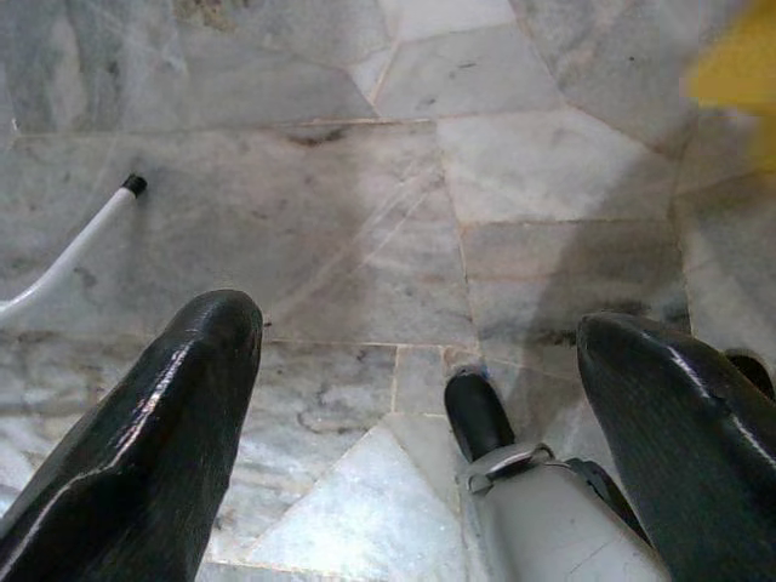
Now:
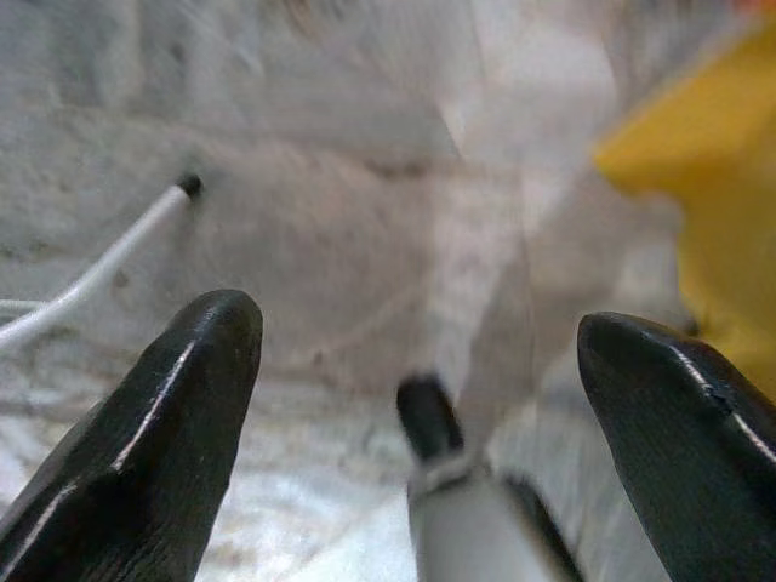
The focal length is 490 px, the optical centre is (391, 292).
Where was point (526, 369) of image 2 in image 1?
[465, 306]
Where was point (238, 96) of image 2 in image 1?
[169, 98]
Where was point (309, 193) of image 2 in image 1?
[242, 174]
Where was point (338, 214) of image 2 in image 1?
[270, 188]
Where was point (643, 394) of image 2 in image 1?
on the gripper
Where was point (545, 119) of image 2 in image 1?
[452, 64]
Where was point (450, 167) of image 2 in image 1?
[368, 127]
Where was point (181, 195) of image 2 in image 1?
[127, 195]
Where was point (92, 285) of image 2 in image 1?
[48, 281]
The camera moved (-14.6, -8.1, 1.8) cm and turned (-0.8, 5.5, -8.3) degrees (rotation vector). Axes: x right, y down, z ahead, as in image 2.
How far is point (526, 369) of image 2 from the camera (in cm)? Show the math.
Same point in image 1: (465, 306)
Lens distortion: small
With the camera's turn undone = (465, 306) rotated by (0.8, -5.5, 8.3) degrees = (415, 306)
Parallax in x = 415 - 526 = -111 px
Pixels from centre = 415 - 391 = 24 px
Depth = (focal length * move right - pixels from centre * move ahead) / parallax = (490 * (-14.6) - 24 * 1.8) / (-111) = (-7154 - 43.2) / (-111) = -7197.2 / (-111) = 64.8 cm
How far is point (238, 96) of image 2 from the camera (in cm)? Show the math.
Same point in image 1: (169, 98)
Lens distortion: small
With the camera's turn undone = (169, 98) rotated by (0.8, -5.5, 8.3) degrees = (141, 45)
Parallax in x = 141 - 238 = -97 px
Pixels from centre = 141 - 391 = -250 px
Depth = (focal length * move right - pixels from centre * move ahead) / parallax = (490 * (-14.6) - (-250) * 1.8) / (-97) = (-7154 - (-450)) / (-97) = -6704 / (-97) = 69.1 cm
